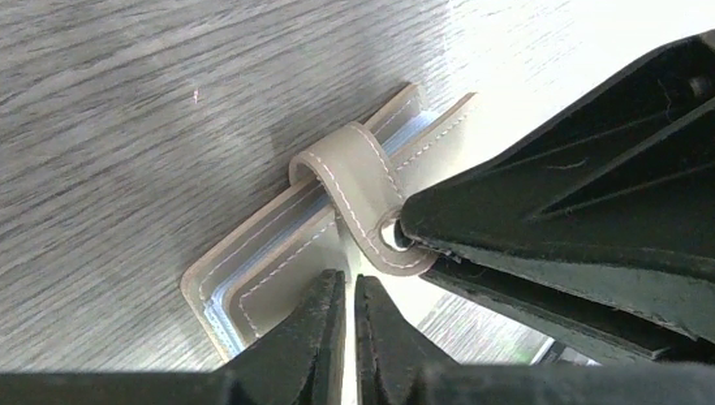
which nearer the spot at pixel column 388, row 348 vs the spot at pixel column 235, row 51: the spot at pixel column 388, row 348
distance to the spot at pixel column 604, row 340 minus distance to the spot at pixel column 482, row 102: -6 cm
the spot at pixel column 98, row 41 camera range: 11 cm
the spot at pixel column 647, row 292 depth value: 9 cm
